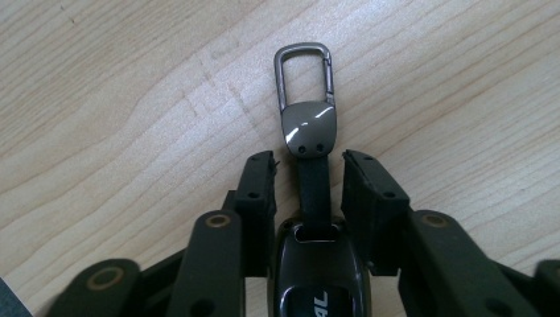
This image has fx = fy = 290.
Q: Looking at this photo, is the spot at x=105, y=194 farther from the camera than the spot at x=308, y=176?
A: Yep
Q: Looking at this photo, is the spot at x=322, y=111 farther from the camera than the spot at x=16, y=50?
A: Nope
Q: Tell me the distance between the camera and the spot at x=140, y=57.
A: 114 mm
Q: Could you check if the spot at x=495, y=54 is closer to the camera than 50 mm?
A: Nope
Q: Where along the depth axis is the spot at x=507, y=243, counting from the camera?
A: 118 mm
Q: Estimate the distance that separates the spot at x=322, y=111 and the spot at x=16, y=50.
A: 128 mm
